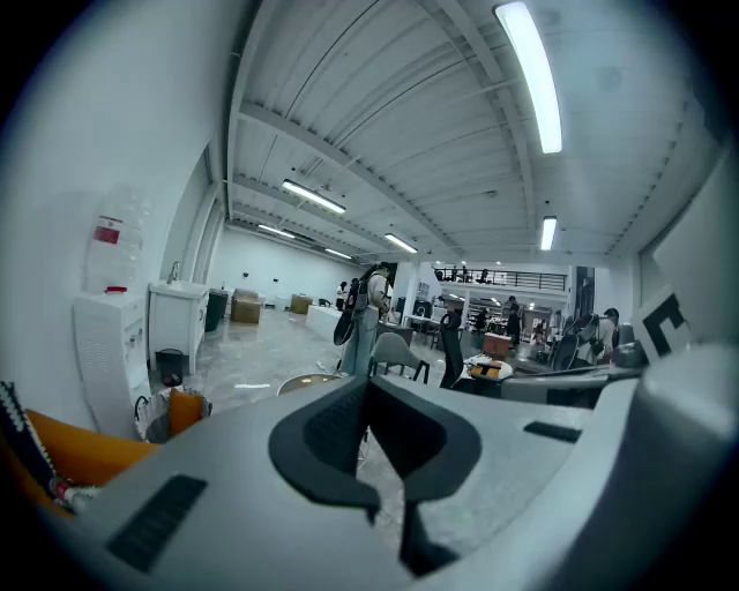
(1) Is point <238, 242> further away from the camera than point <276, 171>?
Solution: yes
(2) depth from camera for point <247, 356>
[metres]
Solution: 2.01 m or so.
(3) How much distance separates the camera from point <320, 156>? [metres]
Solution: 1.88 m.
